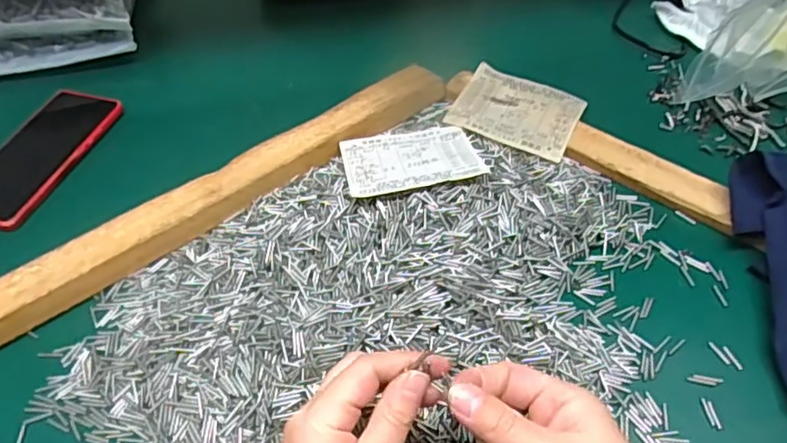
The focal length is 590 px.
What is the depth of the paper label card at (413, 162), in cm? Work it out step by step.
Opposite edges: (345, 174), (476, 151)
Real span: about 11.2 cm
Span in pixels = sqrt((476 - 345)^2 + (174 - 151)^2) = 133 px
Distance = focal length * real span / span in pixels = 590 * 11.2 / 133 = 49.7 cm
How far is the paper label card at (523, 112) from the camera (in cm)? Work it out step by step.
Opposite edges: (460, 92), (571, 133)
Real span: about 11.0 cm
Span in pixels = sqrt((571 - 460)^2 + (133 - 92)^2) = 118 px
Distance = focal length * real span / span in pixels = 590 * 11.0 / 118 = 55.0 cm
